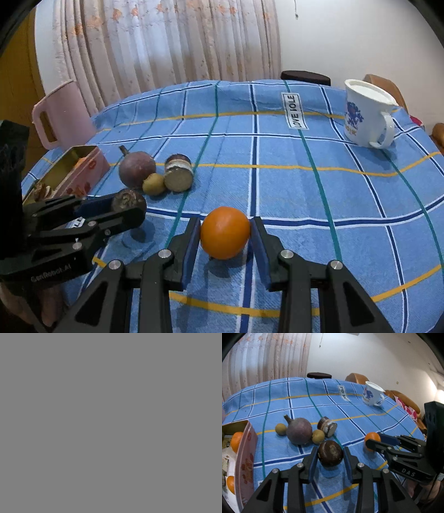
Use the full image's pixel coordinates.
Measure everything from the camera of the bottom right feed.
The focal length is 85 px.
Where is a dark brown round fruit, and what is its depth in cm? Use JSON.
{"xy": [330, 453], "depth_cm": 10.9}
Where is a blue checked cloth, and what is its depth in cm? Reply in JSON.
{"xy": [347, 418], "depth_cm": 24.1}
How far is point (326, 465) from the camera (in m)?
0.11
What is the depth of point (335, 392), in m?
0.35
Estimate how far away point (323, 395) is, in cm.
32.7
